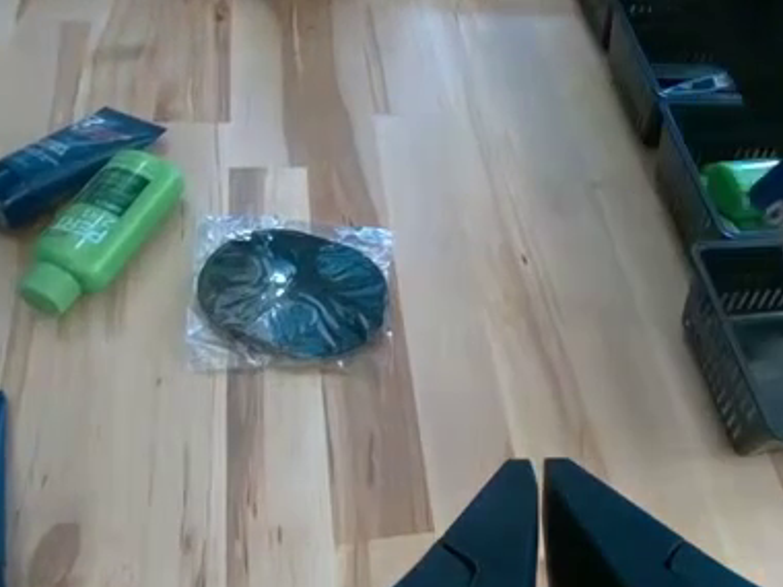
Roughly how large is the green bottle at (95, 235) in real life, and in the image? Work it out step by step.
Physical size: about 9.9 cm
Edges: (34, 305), (162, 160)
Apparent size = sqrt((162 - 34)^2 + (305 - 160)^2) = 193 px
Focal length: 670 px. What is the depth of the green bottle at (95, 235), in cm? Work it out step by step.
Depth = focal length * physical size / apparent size = 670 * 9.9 / 193 = 34.4 cm
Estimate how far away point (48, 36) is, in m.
0.42
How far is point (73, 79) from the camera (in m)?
0.40
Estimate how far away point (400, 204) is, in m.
0.40
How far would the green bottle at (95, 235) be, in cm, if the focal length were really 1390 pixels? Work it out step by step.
Depth = focal length * physical size / apparent size = 1390 * 9.9 / 193 = 71.3 cm
